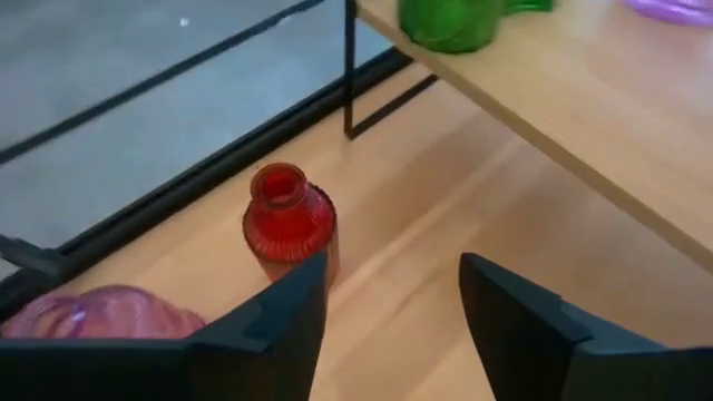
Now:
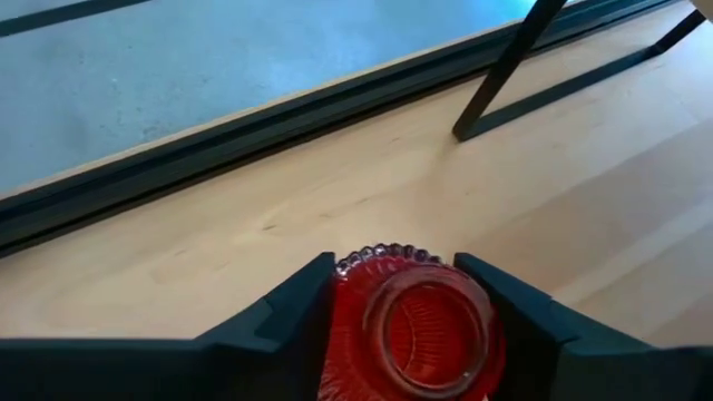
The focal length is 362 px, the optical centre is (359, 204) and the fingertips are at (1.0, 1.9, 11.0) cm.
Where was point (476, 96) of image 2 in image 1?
[345, 115]
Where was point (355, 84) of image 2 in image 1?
[281, 116]
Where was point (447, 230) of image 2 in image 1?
[357, 187]
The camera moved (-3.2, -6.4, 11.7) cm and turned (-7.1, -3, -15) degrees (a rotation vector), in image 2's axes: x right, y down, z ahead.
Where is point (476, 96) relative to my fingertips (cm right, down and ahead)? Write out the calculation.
Same point in image 1: (345, 115)
Lens distortion: small
With the camera's turn undone = (345, 115) rotated by (7.1, 3, 15) degrees = (394, 68)
Parallax in x = 394 - 476 = -82 px
Pixels from centre = 394 - 359 = 35 px
Depth = (focal length * move right - pixels from centre * move ahead) / parallax = (362 * (-3.2) - 35 * 11.7) / (-82) = (-1158.4 - 409.5) / (-82) = -1567.9 / (-82) = 19.1 cm
Right of the camera = (x - centre x) * depth / focal length = (476 - 359) * 19.1 / 362 = 6.2 cm
Down from the camera = (y - centre y) * depth / focal length = (96 - 204) * 19.1 / 362 = -5.7 cm
From the fingertips = (right, down, depth) - fingertips = (6.2, -5.7, 19.1) - (1.0, 1.9, 11.0) = (5.2, -7.6, 8.1) cm
Is that point where the fingertips would close? no
